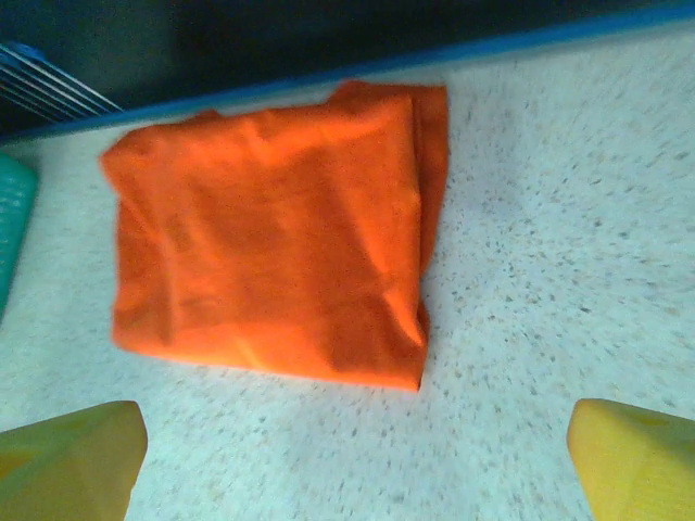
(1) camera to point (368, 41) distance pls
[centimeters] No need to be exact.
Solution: It's 31 cm away.
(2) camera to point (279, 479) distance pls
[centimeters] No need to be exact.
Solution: It's 29 cm away.
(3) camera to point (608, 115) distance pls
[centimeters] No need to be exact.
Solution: It's 25 cm away.
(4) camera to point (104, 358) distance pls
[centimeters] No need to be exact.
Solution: It's 38 cm away.
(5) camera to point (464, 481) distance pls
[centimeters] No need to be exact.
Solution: It's 25 cm away.
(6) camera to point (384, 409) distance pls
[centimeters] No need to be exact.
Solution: It's 27 cm away.
